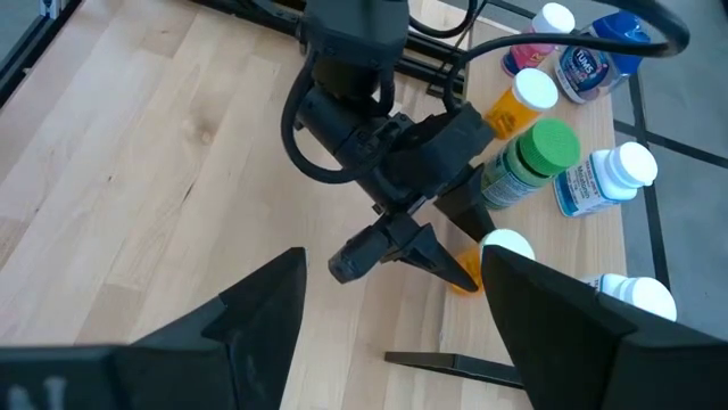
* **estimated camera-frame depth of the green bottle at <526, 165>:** 30 centimetres.
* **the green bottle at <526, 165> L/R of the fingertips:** Right.
